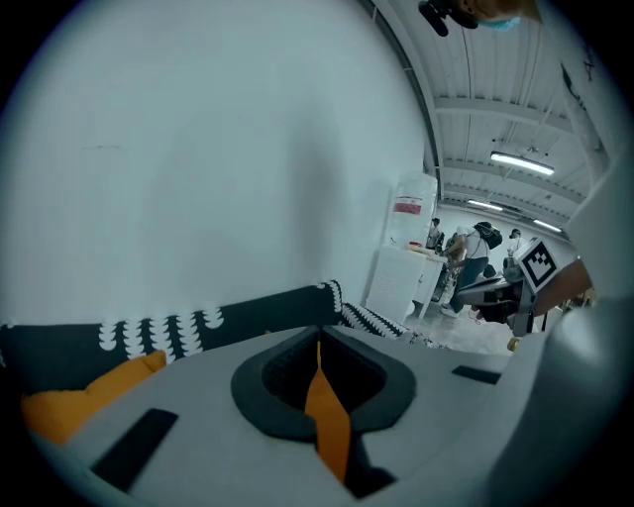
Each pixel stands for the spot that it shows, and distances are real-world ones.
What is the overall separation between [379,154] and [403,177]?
0.756ft

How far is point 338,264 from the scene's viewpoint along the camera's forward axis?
69.5cm

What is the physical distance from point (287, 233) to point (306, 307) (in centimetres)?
26.8

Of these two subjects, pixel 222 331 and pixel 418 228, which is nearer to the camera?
pixel 222 331

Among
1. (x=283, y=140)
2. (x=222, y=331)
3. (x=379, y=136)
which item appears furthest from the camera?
(x=379, y=136)

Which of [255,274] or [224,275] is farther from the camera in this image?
[255,274]

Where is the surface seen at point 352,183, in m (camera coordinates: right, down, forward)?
(0.151, -0.302, 0.623)

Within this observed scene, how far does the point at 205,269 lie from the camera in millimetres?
308

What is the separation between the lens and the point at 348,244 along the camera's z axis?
71.2cm

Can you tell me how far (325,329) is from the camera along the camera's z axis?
0.330ft

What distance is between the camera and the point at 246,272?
1.270 feet

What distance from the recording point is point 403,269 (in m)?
0.829

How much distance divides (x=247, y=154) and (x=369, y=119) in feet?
2.295

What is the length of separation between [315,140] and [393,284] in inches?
34.40

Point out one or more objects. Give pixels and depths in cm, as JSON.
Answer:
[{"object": "white cabinet", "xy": [400, 282], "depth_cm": 84.0}]

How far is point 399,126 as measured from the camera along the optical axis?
88.7 cm

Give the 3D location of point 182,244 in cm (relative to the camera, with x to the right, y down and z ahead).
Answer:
(-29.3, -1.6, 26.0)

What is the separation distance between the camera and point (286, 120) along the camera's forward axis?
341 mm
